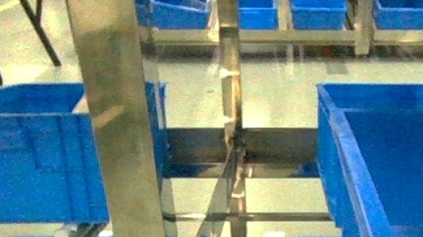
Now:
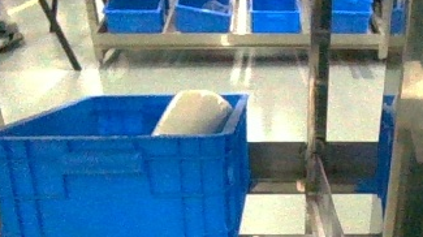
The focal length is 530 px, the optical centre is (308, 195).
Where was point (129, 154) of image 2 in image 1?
[12, 131]
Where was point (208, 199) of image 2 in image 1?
[91, 174]
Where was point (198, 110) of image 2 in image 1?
hidden
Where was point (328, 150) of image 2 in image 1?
[244, 135]
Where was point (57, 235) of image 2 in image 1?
out of view
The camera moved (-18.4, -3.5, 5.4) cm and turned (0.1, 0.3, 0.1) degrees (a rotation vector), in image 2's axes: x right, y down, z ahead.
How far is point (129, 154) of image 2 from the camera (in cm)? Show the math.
In image 1: (12, 131)
Lens distortion: small
With the camera's turn undone = (12, 131) rotated by (-0.1, -0.3, -0.1) degrees = (8, 132)
Disparity in x = 8 - 129 = -121 px
Pixels from centre = 8 - 308 = -300 px
Depth = (focal length * move right - pixels from centre * move ahead) / disparity = (530 * (-18.4) - (-300) * 5.4) / (-121) = (-9752 - (-1620)) / (-121) = -8132 / (-121) = 67.2 cm
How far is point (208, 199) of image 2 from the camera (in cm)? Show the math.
In image 1: (91, 174)
Lens distortion: small
With the camera's turn undone = (91, 174) rotated by (-0.1, -0.3, -0.1) degrees = (88, 175)
Disparity in x = 88 - 208 = -120 px
Pixels from centre = 88 - 308 = -220 px
Depth = (focal length * move right - pixels from centre * move ahead) / disparity = (530 * (-18.4) - (-220) * 5.4) / (-120) = (-9752 - (-1188)) / (-120) = -8564 / (-120) = 71.4 cm
